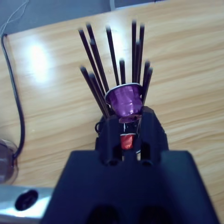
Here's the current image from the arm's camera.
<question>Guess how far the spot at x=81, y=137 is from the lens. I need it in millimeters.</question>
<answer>285 millimeters</answer>
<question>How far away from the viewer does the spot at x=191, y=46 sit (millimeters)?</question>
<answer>336 millimeters</answer>
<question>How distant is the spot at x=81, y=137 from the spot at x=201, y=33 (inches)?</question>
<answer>15.8 inches</answer>
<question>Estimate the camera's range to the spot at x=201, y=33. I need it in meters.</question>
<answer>0.349 meters</answer>
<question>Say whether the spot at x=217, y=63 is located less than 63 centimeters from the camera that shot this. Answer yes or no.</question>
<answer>yes</answer>
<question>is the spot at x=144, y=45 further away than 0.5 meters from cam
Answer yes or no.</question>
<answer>no</answer>
